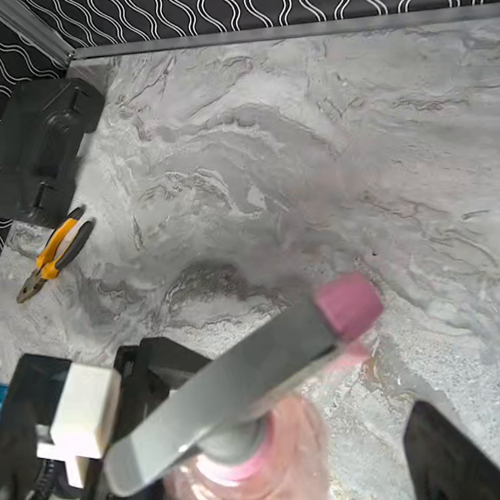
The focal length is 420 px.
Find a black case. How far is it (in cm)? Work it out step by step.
Pixel: (25, 185)
Edges: (14, 219), (60, 79)
Size in the image = sqrt((60 - 14)^2 + (219 - 79)^2) = 147 px
Real size: about 22.9 cm
Depth = focal length * real size / size in the image = 420 * 22.9 / 147 = 65.4 cm
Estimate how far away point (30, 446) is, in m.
0.093
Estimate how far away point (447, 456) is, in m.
0.078
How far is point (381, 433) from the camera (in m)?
0.383
